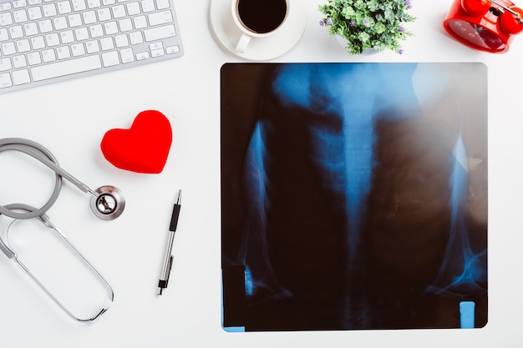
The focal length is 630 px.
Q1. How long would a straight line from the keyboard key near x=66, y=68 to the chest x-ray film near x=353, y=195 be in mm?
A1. 418 mm

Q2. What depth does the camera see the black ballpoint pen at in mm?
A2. 834 mm

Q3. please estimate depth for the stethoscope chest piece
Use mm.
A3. 831 mm

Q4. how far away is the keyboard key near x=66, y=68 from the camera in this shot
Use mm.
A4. 833 mm

